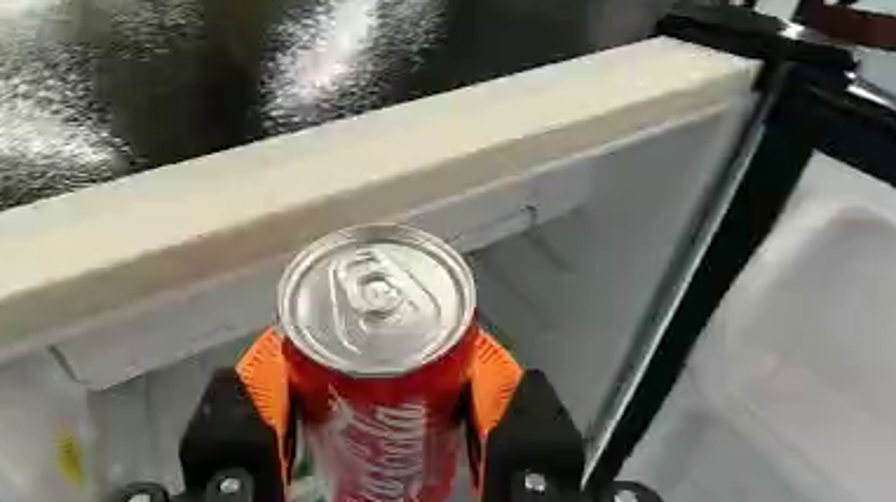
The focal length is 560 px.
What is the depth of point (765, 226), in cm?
33.3
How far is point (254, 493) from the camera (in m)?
0.124
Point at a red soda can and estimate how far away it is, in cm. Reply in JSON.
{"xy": [378, 296], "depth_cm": 16.2}
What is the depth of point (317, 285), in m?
0.167
